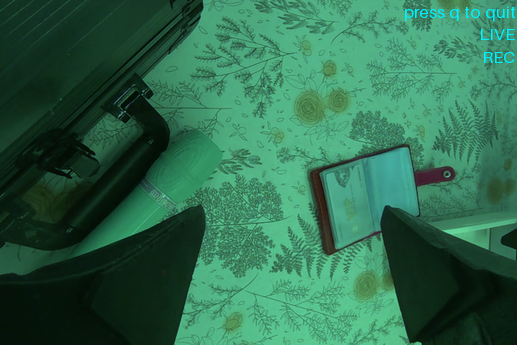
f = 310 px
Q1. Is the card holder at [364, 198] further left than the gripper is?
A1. Nope.

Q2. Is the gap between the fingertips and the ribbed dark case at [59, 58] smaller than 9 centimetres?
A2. Nope.

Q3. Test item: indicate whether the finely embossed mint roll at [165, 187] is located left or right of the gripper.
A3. left

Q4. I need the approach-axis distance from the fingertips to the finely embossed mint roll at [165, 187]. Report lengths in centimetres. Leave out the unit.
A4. 7.6

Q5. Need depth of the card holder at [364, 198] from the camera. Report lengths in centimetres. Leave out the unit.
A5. 38.3

